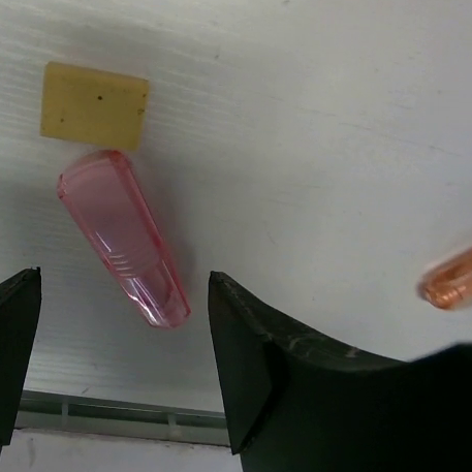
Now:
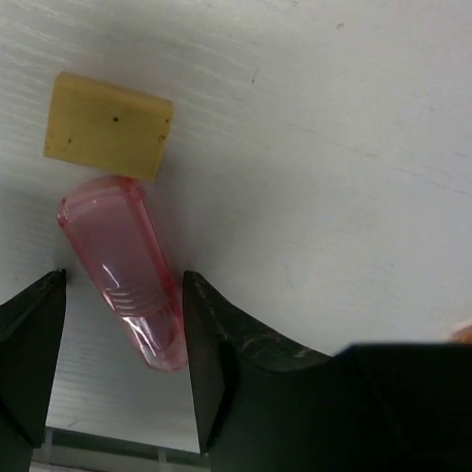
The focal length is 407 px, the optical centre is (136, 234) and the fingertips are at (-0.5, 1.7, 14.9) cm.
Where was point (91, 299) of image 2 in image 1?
[90, 267]
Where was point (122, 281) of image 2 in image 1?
[117, 245]
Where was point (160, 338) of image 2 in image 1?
[157, 295]
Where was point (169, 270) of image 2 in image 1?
[159, 234]
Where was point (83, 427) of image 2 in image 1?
[95, 393]
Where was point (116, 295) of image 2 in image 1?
[113, 258]
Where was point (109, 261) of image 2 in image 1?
[104, 227]
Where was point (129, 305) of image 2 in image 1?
[126, 266]
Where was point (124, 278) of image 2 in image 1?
[120, 242]
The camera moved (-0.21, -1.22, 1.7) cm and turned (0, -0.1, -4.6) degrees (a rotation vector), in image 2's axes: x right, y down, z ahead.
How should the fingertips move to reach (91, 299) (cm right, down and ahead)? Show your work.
Match in image 1: (90, 267)
Lens distortion: small
Without the rotation = (90, 267) rotated by (0, 0.1, 4.6) degrees = (88, 263)
Shift in y = 263 - 299 = -36 px
Pixels from centre = 263 - 234 = 29 px
Depth = (focal length * move down - pixels from centre * move ahead) / shift = (407 * (-1.22) - 29 * 1.7) / (-36) = (-496.54 - 49.3) / (-36) = -545.84 / (-36) = 15.2 cm
Right of the camera = (x - centre x) * depth / focal length = (91 - 136) * 15.2 / 407 = -1.7 cm
Down from the camera = (y - centre y) * depth / focal length = (299 - 234) * 15.2 / 407 = 2.4 cm
From the fingertips = (right, down, depth) - fingertips = (-1.7, 2.4, 15.2) - (-0.5, 1.7, 14.9) = (-1.2, 0.7, 0.3) cm
Between the fingers? yes
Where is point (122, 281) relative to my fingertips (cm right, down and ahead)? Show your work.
Match in image 1: (117, 245)
Lens distortion: small
Without the rotation = (117, 245) rotated by (0, 0.1, 4.6) degrees = (117, 243)
Shift in y = 243 - 281 = -38 px
Pixels from centre = 243 - 234 = 9 px
Depth = (focal length * move down - pixels from centre * move ahead) / shift = (407 * (-1.22) - 9 * 1.7) / (-38) = (-496.54 - 15.3) / (-38) = -511.84 / (-38) = 13.5 cm
Right of the camera = (x - centre x) * depth / focal length = (122 - 136) * 13.5 / 407 = -0.5 cm
Down from the camera = (y - centre y) * depth / focal length = (281 - 234) * 13.5 / 407 = 1.6 cm
From the fingertips = (right, down, depth) - fingertips = (-0.5, 1.6, 13.5) - (-0.5, 1.7, 14.9) = (0.0, -0.1, -1.4) cm
Between the fingers? maybe
